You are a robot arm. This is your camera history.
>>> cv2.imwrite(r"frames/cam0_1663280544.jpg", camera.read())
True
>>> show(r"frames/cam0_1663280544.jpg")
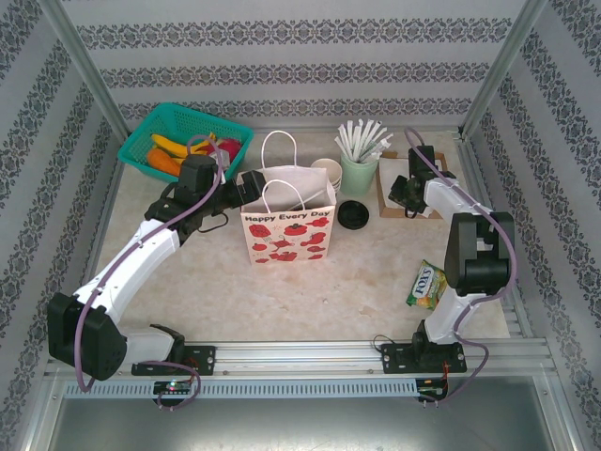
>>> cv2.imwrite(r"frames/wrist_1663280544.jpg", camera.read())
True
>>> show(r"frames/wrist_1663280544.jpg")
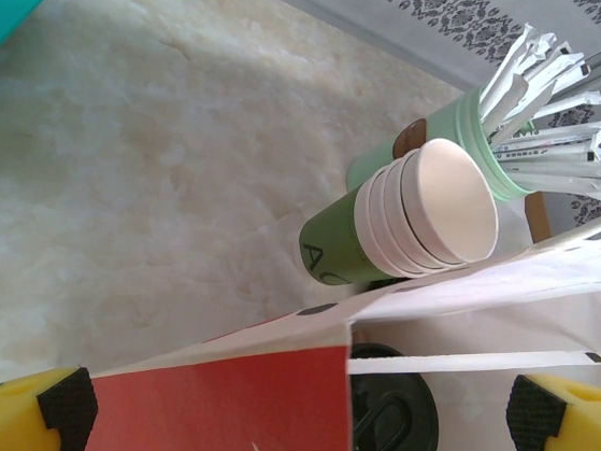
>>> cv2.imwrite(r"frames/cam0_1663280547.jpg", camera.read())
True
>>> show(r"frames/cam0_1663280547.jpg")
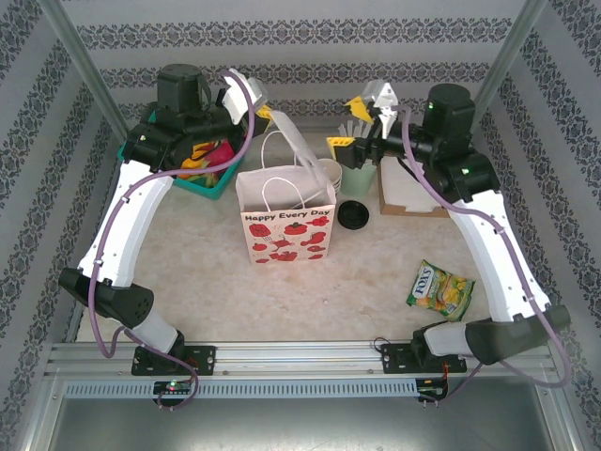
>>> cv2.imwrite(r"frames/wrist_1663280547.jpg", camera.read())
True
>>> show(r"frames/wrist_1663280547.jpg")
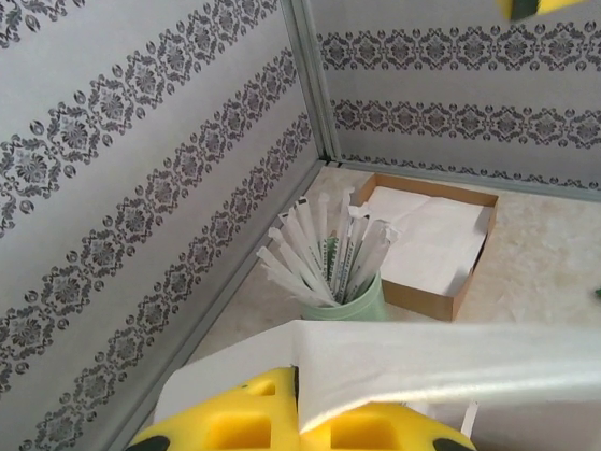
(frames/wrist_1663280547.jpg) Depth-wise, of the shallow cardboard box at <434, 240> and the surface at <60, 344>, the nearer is the surface at <60, 344>.
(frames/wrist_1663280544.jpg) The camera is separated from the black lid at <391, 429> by 22.9 centimeters.
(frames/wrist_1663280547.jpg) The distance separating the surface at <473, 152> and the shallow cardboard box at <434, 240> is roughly 25.1 centimeters.
